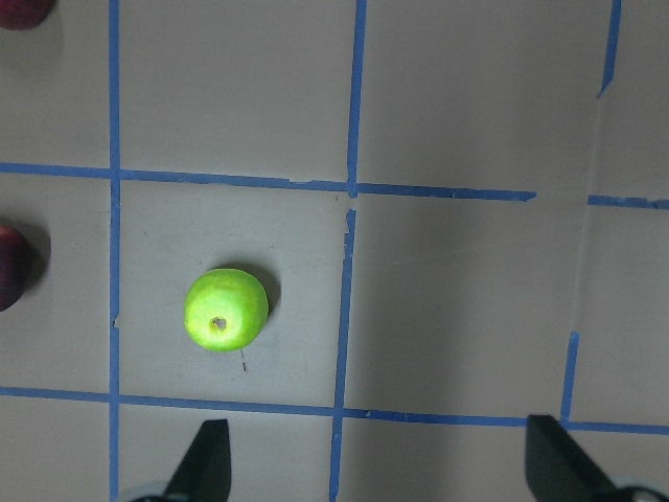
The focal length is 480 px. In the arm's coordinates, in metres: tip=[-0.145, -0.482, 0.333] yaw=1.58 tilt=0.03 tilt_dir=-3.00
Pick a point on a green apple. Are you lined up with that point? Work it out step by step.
Green apple: at (226, 307)
Where the gripper would land: (353, 281)
Gap right in the picture: about -0.117 m
Gap up in the picture: about -0.012 m
Picture right, in the arm's axes = (cos(yaw), sin(yaw)) = (cos(1.58), sin(1.58)) = (-0.009, 1.000)
Picture up, in the arm's axes = (-sin(yaw), cos(yaw)) = (-1.000, -0.009)
Move = gap right * picture right + gap up * picture up = -0.117 * (-0.009, 1.000) + (-0.012) * (-1.000, -0.009) = (0.013, -0.117) m
Target = tip + move = (-0.145, -0.482) + (0.013, -0.117) = (-0.132, -0.599) m
Length of the move = sqrt(0.013^2 + (-0.117)^2) = 0.118 m
Lined up (within 0.02 m)? 0.118 >= 0.02, so no
